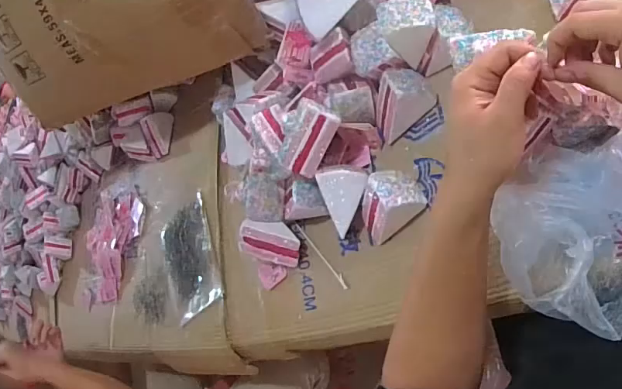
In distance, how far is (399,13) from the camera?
0.532 meters

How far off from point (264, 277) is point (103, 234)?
0.545m

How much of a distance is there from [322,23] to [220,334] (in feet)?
1.704

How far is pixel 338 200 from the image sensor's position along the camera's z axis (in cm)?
59.3

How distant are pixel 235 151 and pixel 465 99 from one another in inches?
18.46

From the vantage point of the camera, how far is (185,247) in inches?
33.90

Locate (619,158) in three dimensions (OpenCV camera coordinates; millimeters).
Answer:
(250, -25, 331)

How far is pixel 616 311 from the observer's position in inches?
14.14

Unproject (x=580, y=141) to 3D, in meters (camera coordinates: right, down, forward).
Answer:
(0.275, -0.052, 0.432)

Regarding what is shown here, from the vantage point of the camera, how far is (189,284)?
33.11 inches

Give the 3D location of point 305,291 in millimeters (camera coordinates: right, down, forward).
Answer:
(-12, 136, 673)

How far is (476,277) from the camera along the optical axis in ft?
1.263

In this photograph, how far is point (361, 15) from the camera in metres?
0.617

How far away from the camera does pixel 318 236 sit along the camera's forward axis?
2.236 ft

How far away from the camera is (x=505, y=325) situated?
67.4 cm
